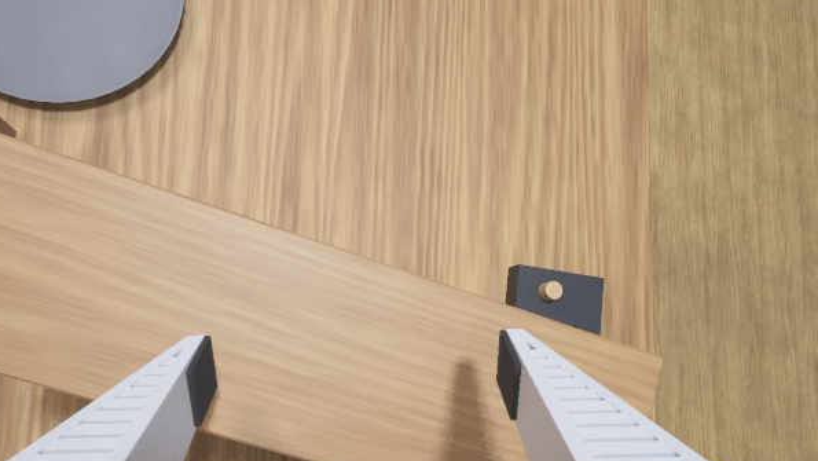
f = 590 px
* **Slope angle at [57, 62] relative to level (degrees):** 0
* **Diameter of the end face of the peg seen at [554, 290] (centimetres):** 1.1
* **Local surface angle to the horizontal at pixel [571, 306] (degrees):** 0
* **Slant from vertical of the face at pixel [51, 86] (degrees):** 70
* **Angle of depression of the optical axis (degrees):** 72
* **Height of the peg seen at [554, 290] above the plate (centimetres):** 0.9
